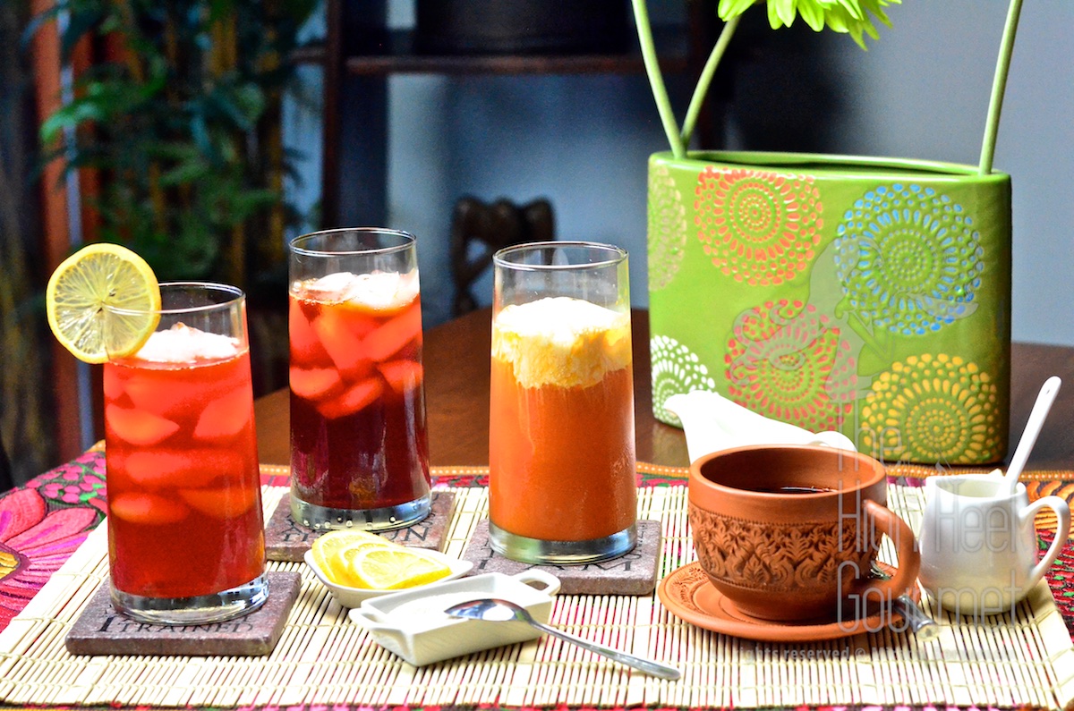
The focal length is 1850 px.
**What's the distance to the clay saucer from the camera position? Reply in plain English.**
The clay saucer sits 810 millimeters from the camera.

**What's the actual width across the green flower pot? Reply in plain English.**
In reality, the green flower pot is 222 millimeters wide.

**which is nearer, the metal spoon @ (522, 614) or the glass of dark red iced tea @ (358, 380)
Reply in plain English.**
Between the metal spoon @ (522, 614) and the glass of dark red iced tea @ (358, 380), the one more in the foreground is the metal spoon.

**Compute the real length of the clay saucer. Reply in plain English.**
The real-world length of the clay saucer comes to approximately 110 millimeters.

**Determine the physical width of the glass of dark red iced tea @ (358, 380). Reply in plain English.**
The width of the glass of dark red iced tea @ (358, 380) is 66 millimeters.

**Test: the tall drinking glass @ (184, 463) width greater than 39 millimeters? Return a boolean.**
True

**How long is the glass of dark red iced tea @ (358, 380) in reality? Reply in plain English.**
Measured along its longest side, the glass of dark red iced tea @ (358, 380) is about 150 millimeters.

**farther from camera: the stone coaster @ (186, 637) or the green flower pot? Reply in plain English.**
When the stone coaster @ (186, 637) and the green flower pot are compared by camera distance, the farther is the green flower pot.

